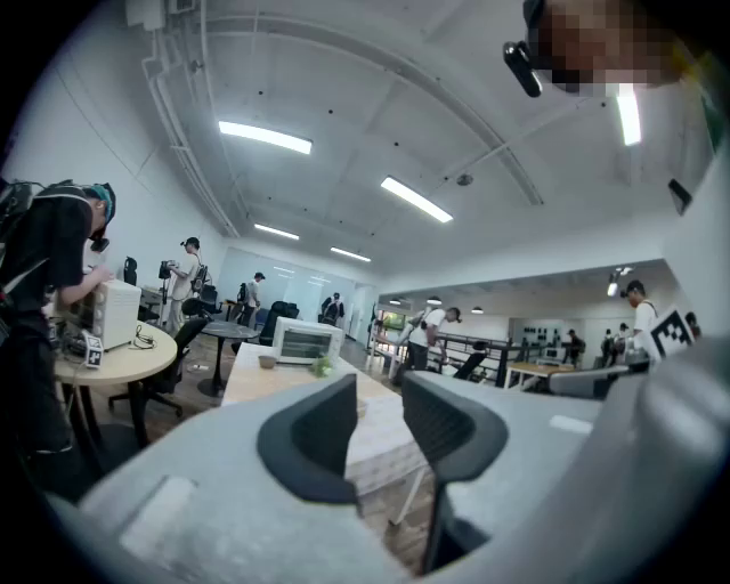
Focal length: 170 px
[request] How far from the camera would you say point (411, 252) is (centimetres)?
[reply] 513.6 cm
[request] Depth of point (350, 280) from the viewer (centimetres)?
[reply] 585.2 cm
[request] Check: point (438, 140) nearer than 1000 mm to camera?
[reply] no
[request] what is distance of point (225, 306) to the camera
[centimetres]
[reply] 398.1 cm
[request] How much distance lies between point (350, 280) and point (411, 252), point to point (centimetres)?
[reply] 221.0 cm
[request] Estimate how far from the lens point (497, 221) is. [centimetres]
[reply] 284.0 cm
